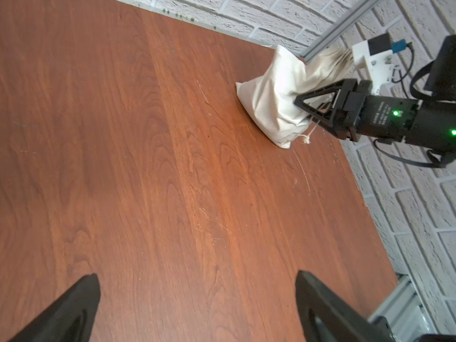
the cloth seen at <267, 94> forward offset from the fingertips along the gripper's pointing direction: 35.9 cm
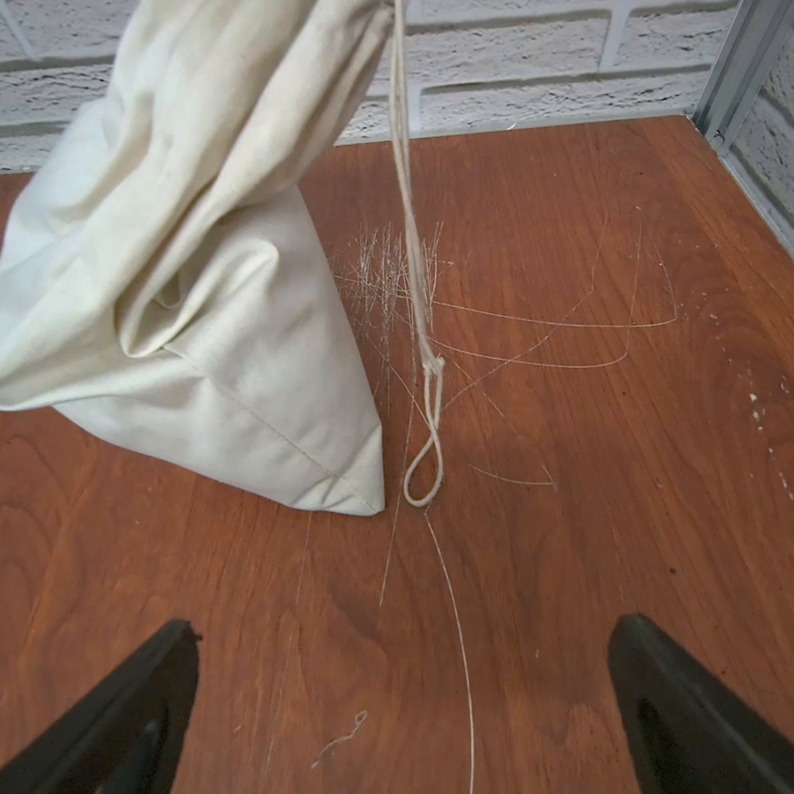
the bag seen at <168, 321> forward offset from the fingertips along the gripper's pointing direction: 7.9 cm
